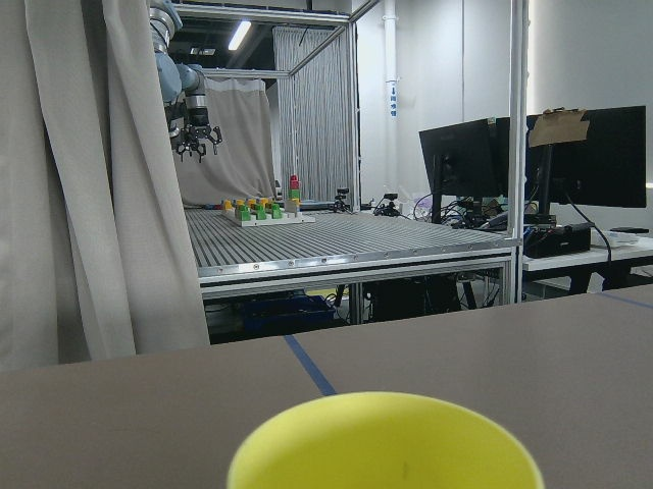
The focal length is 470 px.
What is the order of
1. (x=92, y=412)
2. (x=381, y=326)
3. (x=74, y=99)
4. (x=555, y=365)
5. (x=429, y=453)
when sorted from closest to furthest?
(x=429, y=453), (x=92, y=412), (x=555, y=365), (x=381, y=326), (x=74, y=99)

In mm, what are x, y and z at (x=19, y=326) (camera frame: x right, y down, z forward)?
(-567, 147, 873)

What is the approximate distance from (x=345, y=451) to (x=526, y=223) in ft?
4.821

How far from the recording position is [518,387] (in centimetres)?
35.1

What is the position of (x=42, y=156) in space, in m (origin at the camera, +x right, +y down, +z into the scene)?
(-0.525, -0.168, 0.873)

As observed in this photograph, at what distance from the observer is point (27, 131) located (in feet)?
2.813

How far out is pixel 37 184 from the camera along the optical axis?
874mm

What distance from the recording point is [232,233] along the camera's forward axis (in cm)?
164.0

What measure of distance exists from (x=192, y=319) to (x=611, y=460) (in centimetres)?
83.2

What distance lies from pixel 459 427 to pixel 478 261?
1147mm

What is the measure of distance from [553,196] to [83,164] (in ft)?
4.908

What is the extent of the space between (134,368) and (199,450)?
162 millimetres

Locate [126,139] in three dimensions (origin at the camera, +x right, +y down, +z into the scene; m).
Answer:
(-0.388, -0.210, 0.917)

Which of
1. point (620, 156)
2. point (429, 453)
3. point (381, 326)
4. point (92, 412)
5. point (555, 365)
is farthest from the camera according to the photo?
point (620, 156)

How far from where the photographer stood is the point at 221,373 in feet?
1.317

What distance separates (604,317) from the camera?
499 mm

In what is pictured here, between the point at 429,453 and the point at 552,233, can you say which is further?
the point at 552,233

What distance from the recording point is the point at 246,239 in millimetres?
1471

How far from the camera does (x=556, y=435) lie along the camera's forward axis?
28.6 cm

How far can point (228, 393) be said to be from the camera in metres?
0.362

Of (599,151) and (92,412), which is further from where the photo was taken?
(599,151)

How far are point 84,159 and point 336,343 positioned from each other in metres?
0.673

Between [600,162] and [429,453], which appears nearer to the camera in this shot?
[429,453]
